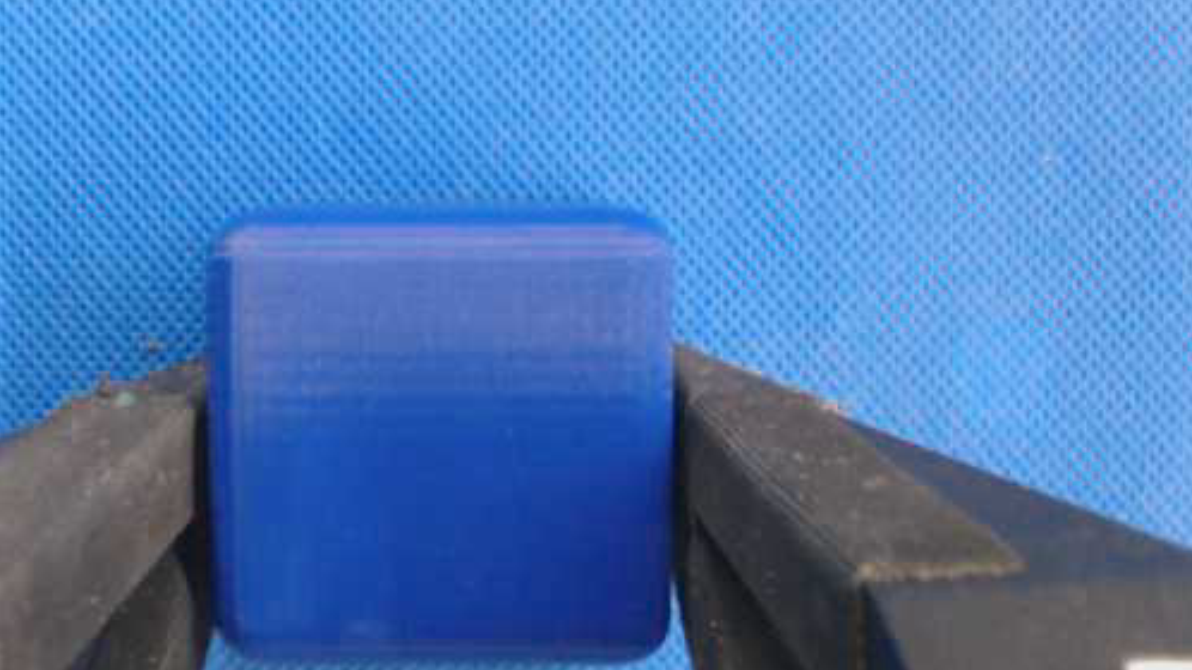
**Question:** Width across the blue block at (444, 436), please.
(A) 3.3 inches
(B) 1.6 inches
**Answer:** B

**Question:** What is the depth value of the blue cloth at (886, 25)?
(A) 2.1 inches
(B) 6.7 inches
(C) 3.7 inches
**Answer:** B

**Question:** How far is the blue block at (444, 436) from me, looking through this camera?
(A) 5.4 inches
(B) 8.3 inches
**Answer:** A

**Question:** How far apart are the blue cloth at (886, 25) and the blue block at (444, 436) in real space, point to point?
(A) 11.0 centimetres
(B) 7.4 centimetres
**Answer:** B

